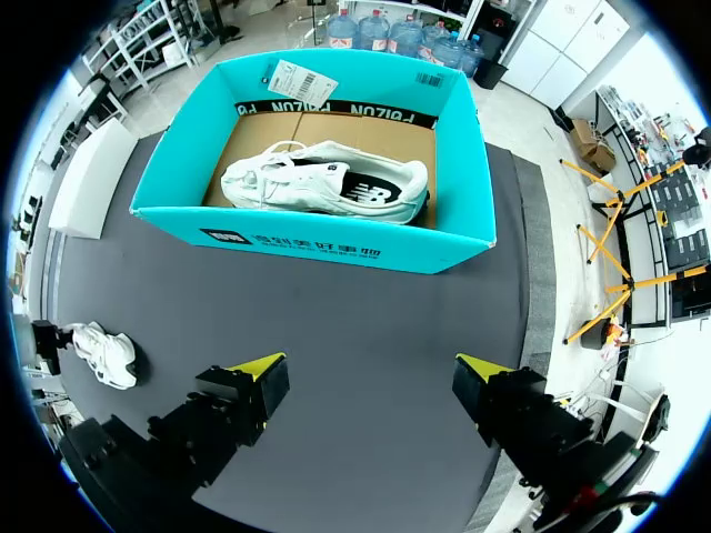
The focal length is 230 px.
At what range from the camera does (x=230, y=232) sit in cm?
22.2

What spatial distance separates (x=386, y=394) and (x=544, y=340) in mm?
313

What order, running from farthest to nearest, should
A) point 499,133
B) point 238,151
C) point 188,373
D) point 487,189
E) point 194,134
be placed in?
point 499,133, point 238,151, point 188,373, point 194,134, point 487,189

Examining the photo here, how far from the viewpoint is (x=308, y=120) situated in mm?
354

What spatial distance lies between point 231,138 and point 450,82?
399mm

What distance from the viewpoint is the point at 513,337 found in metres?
0.333

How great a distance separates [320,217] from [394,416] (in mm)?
293

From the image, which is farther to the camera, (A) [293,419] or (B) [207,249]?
(B) [207,249]

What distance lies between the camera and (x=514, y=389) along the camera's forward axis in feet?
0.211

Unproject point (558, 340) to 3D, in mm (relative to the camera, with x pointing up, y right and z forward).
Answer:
(-442, 1224, 1128)

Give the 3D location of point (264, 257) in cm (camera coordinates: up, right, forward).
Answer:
(2.4, -15.6, 31.5)

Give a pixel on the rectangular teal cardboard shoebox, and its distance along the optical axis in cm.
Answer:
[322, 239], 22.2 cm

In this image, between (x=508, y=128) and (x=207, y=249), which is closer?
(x=207, y=249)

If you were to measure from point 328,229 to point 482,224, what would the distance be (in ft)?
0.468

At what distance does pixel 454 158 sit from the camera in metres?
0.277

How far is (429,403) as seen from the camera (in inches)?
11.98

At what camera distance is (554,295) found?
357 mm

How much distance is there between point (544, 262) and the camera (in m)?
0.364
